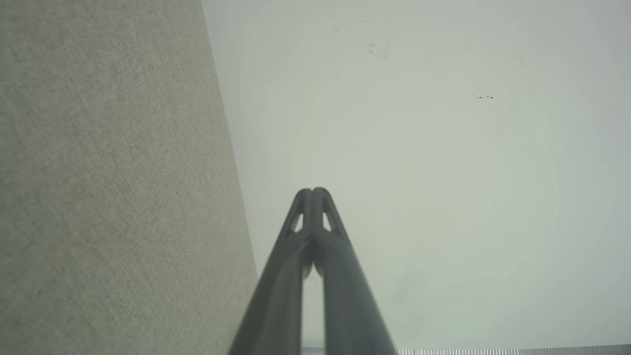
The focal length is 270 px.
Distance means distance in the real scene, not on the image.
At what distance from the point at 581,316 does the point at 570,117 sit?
0.790 m

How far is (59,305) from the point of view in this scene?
141 mm

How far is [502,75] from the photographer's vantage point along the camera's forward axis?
543mm

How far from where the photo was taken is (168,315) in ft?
0.793

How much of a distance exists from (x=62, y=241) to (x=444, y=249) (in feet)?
2.924

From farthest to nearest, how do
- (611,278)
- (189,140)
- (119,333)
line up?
(611,278) → (189,140) → (119,333)

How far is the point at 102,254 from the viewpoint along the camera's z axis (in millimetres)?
170

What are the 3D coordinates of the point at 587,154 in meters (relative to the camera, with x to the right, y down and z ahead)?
(0.677, -0.057, 0.630)

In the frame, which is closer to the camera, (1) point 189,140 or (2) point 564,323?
(1) point 189,140

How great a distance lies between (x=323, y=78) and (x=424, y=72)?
209 millimetres

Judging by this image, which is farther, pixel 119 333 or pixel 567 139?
pixel 567 139

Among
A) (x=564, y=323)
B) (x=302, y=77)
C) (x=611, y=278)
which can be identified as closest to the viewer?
(x=302, y=77)

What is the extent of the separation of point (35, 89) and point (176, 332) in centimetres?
22.6

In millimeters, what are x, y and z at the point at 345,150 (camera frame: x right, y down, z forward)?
(73, -68, 657)

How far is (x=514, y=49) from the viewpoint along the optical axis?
0.513 m

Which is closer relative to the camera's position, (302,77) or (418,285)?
(302,77)

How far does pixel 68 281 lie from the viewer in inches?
5.78

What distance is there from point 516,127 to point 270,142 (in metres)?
0.577

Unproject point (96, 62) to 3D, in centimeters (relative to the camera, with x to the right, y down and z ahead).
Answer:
(-13.5, -7.1, 16.4)

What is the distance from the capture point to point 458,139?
629mm

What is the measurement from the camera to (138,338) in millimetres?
202

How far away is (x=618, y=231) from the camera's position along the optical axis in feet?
2.372

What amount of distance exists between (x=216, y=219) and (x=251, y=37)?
0.369 meters
